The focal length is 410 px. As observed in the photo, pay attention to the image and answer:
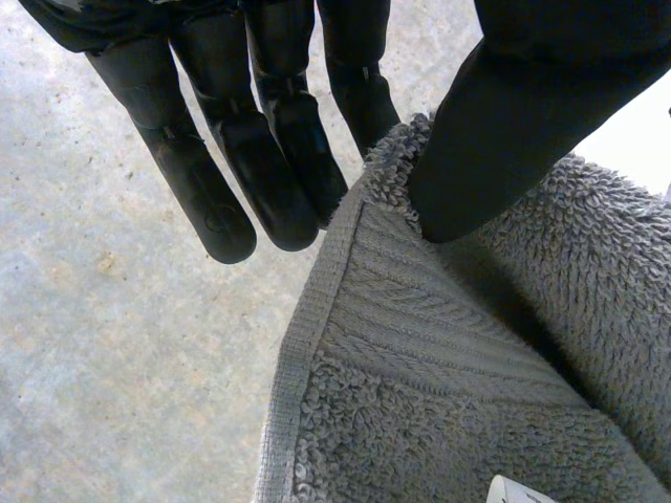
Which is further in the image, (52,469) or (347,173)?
(347,173)

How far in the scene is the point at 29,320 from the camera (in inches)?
22.59

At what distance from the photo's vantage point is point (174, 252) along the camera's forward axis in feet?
2.093

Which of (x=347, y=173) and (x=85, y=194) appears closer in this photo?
(x=85, y=194)

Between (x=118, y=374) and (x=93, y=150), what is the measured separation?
1.117ft

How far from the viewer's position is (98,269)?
0.605 metres

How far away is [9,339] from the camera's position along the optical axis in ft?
1.852

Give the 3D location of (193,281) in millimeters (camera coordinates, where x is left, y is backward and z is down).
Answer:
(223, -640, 41)

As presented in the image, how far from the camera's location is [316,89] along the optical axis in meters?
0.737

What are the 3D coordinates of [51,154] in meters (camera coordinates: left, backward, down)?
(0.424, -0.608, -0.150)

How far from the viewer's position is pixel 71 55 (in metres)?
0.634

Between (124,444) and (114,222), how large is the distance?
325mm

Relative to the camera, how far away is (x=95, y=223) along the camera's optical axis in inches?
24.12

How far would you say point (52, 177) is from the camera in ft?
1.982

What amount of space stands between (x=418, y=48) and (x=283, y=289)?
54.4 cm

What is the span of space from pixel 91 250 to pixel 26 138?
0.191m
